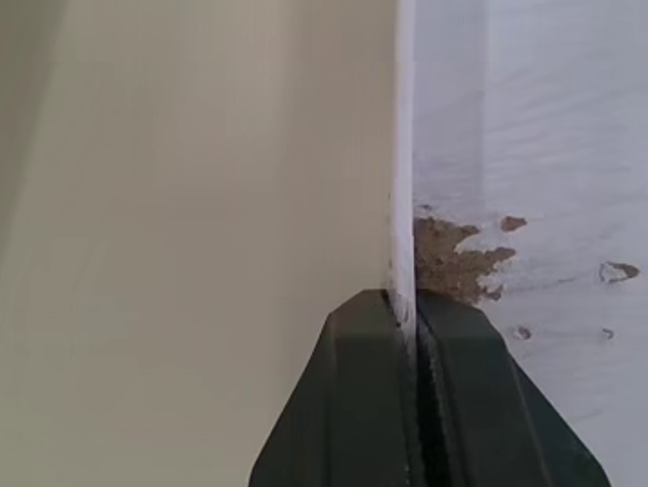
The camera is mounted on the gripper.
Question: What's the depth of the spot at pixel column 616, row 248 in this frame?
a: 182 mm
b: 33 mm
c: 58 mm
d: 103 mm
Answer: d

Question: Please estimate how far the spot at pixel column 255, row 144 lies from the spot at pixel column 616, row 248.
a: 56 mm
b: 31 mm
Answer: a

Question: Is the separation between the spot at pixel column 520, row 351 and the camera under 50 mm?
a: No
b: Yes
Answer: a

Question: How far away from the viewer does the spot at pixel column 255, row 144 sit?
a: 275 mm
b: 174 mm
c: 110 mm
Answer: c

